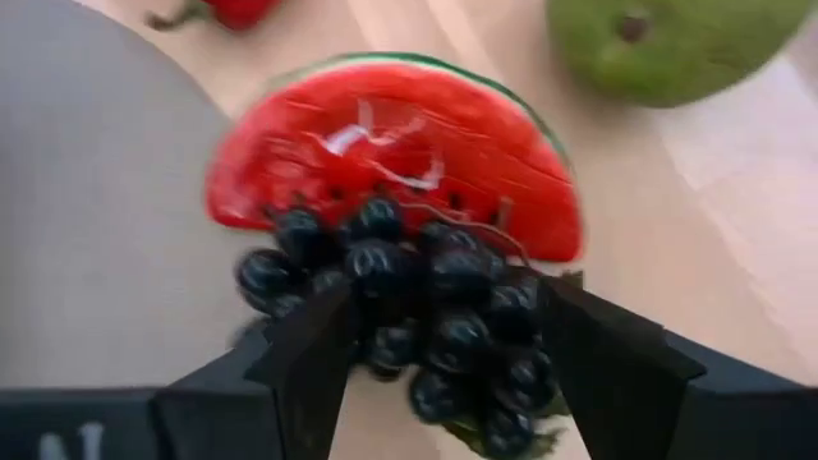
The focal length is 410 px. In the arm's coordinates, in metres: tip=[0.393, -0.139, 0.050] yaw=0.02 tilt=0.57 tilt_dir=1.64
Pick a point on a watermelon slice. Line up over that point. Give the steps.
Watermelon slice: pixel (385, 122)
Where the gripper would land: (440, 299)
Gap right in the image ≈ -0.018 m
Gap up in the image ≈ 0.065 m
Image right, in the arm's axes = (cos(yaw), sin(yaw)) = (cos(0.02), sin(0.02)) = (1.000, 0.020)
Image up, in the arm's axes = (-sin(yaw), cos(yaw)) = (-0.020, 1.000)
Move = gap right * image right + gap up * image up = -0.018 * (1.000, 0.020) + 0.065 * (-0.020, 1.000) = (-0.019, 0.065) m
Target = tip + move = (0.393, -0.139) + (-0.019, 0.065) = (0.374, -0.074) m
Distance to move = sqrt((-0.019)^2 + 0.065^2) = 0.068 m
Already lined up (within 0.02 m)? 0.068 >= 0.02, so no
